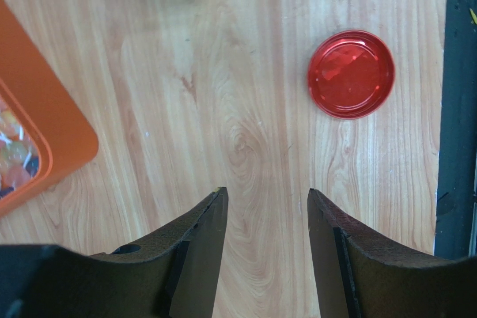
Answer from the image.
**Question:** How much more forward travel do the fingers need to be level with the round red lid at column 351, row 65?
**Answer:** 11.6 centimetres

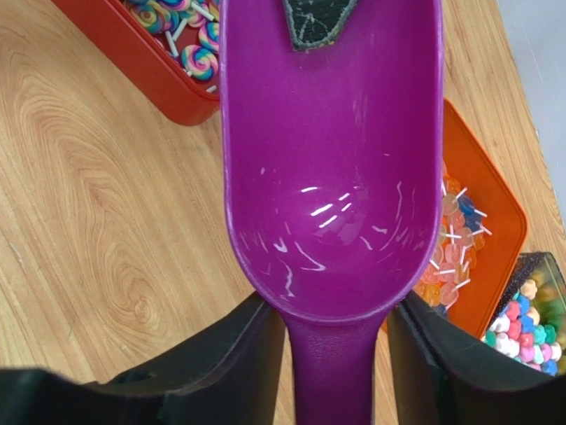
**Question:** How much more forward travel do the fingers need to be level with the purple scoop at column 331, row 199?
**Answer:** 0.9 centimetres

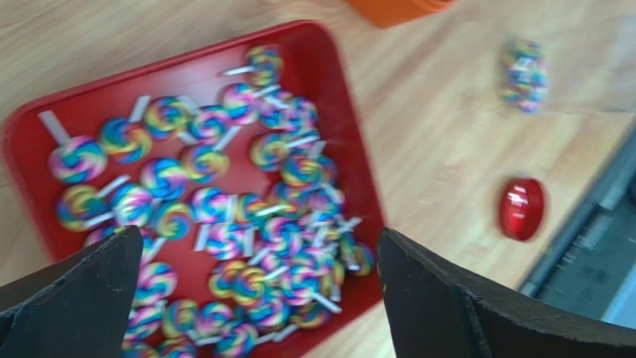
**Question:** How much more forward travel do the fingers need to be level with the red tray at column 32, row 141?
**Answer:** 8.5 centimetres

